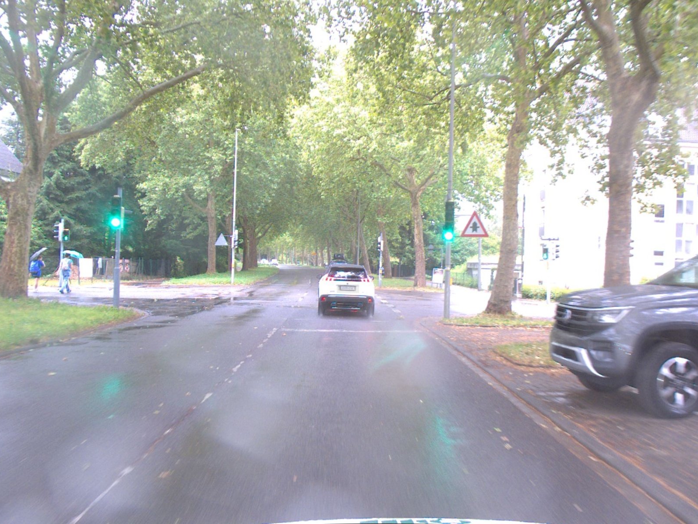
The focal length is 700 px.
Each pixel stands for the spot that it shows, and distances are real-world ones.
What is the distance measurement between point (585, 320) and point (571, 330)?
46cm

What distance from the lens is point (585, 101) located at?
2214cm

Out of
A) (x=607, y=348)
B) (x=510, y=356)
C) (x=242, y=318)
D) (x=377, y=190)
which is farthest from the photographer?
(x=377, y=190)

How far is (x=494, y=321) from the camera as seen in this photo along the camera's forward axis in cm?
1857

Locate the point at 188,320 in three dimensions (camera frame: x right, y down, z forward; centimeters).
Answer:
(-420, 145, 1870)

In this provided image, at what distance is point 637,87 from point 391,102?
14.2 m

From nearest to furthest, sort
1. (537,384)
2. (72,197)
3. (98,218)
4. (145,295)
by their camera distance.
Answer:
(537,384)
(145,295)
(72,197)
(98,218)

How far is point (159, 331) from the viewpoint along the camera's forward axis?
15.8 m

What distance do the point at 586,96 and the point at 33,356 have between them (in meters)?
17.2

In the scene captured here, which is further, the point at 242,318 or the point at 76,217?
the point at 76,217

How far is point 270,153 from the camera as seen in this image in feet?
176

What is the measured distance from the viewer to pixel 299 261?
21.2 meters

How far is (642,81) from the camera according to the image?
1189cm

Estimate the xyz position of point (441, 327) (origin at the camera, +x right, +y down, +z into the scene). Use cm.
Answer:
(232, 156, 1760)

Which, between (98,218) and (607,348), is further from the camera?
(98,218)

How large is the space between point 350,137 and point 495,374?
2901 cm

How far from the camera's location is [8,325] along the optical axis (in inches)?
565

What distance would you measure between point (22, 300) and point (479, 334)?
1308cm

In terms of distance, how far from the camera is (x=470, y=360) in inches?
453

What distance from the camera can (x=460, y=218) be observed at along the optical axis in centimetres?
2002

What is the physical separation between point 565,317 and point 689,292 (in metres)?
1.43

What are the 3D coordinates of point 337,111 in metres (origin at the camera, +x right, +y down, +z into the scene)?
(-0.64, -7.64, 37.47)

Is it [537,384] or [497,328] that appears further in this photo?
[497,328]
